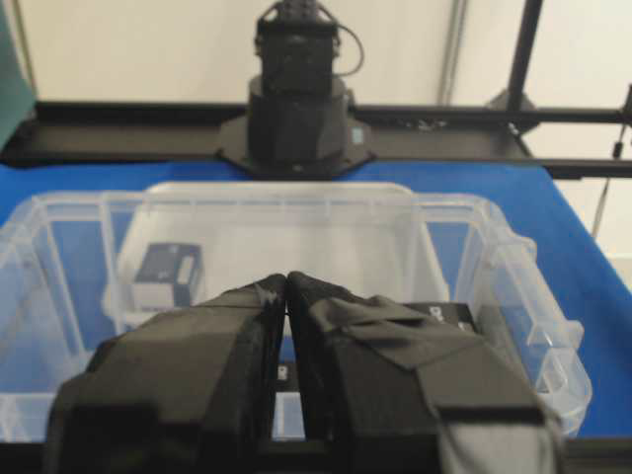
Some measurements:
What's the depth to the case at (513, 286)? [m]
0.353
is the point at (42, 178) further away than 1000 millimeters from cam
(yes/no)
No.
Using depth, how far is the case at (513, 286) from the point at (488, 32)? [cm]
109.0
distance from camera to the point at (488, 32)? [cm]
130.9
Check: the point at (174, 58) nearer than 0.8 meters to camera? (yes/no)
No.
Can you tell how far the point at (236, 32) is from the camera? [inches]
51.0
